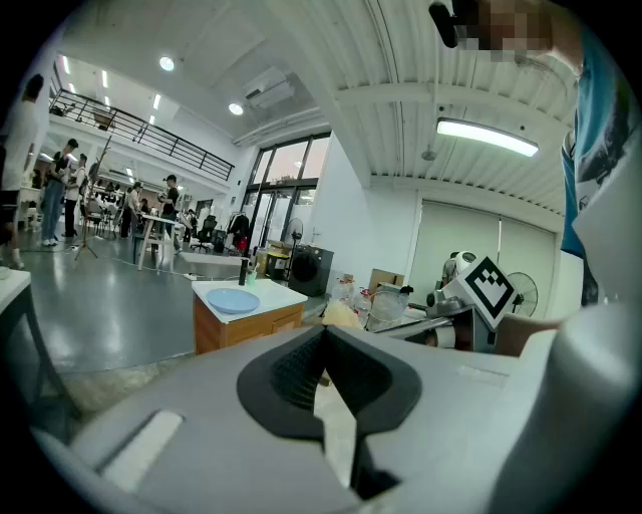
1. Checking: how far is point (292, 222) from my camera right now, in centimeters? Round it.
Around 369 cm.
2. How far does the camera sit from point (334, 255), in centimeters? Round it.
Roughly 316 cm.
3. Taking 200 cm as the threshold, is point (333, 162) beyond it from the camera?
Yes.
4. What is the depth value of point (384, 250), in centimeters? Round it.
That's 273 cm.
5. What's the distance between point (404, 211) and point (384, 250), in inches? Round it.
approx 33 in
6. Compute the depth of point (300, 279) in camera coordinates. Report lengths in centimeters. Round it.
Depth: 259 cm.
